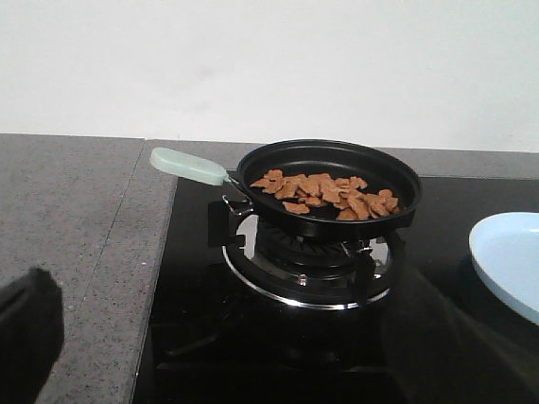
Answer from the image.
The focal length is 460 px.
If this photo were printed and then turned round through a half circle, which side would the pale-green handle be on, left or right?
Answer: right
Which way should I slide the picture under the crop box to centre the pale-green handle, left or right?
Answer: right
